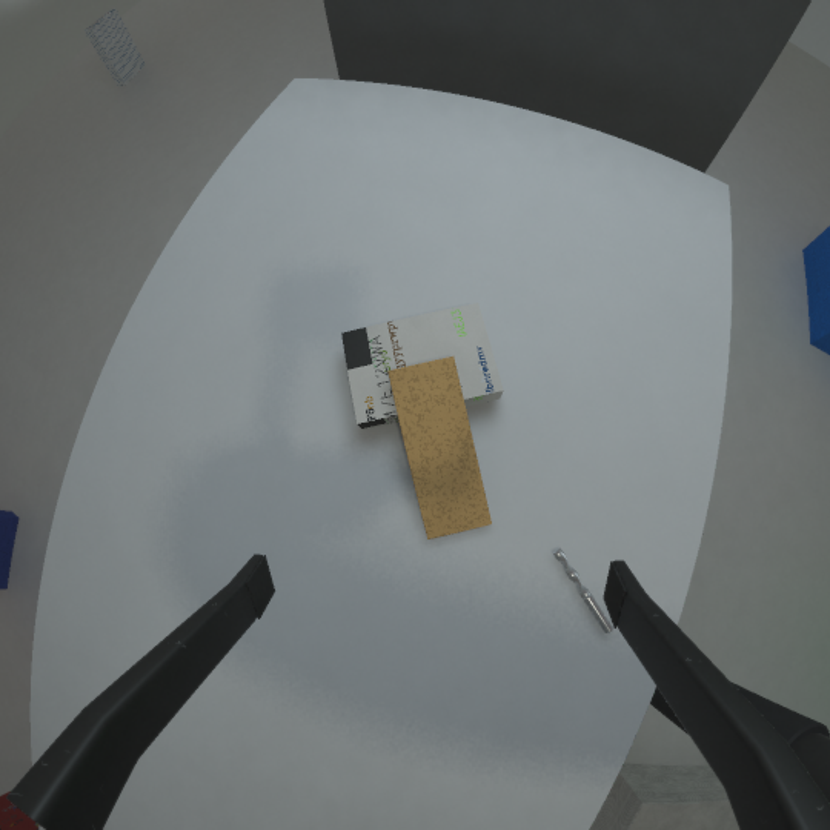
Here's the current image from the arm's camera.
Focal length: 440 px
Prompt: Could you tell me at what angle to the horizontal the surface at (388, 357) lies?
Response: Approx. 0 deg.

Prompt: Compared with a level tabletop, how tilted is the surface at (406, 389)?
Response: Approx. 14 deg.

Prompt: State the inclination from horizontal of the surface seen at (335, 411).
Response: Approx. 0 deg.

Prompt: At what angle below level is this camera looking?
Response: Approx. 76 deg.

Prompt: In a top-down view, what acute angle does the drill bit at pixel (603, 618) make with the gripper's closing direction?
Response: Approx. 57 deg.

